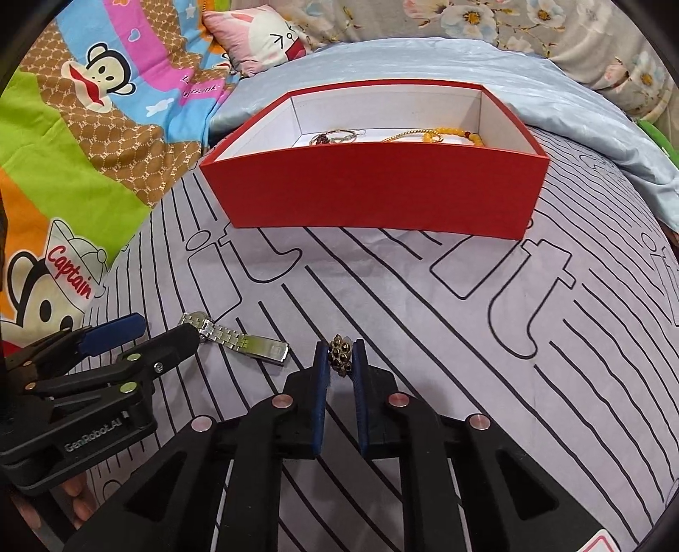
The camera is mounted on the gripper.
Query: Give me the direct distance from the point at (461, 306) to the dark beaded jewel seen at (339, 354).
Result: 7.1 cm
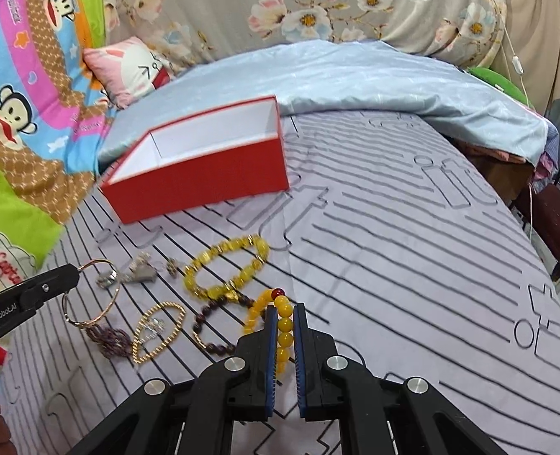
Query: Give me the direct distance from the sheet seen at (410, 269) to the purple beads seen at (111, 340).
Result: 27.0 cm
